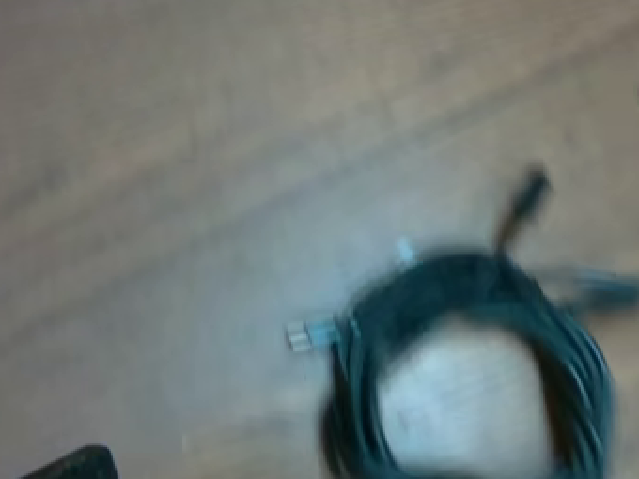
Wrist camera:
### Give me the range from the camera to the point at column 512, row 29. Measure in metres. Number only.
0.300

### I'd like to know which is nearer the camera: the point at column 561, row 34 or the point at column 10, row 474.
point at column 10, row 474

### Depth to the point at column 6, row 254, please. Measure in metres. Number only.
0.261

